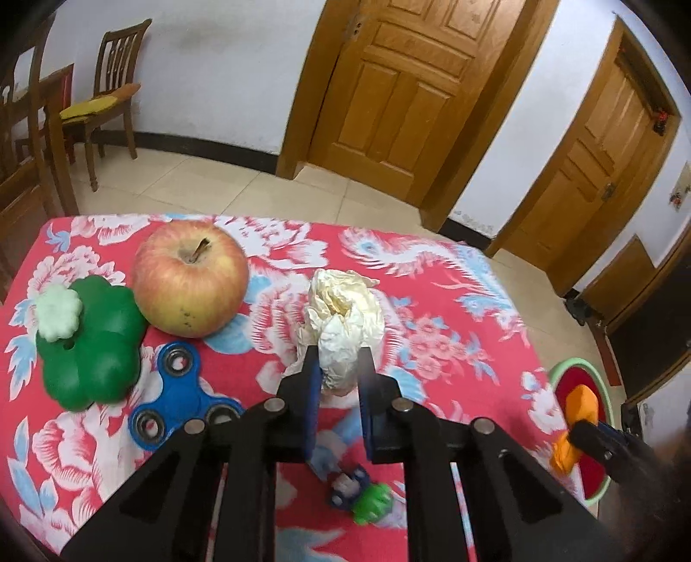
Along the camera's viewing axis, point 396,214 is 4.8 ft out.
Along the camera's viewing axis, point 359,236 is 0.9 ft out.
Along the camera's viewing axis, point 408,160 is 4.6 ft out.
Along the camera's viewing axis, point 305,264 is 0.7 ft out.
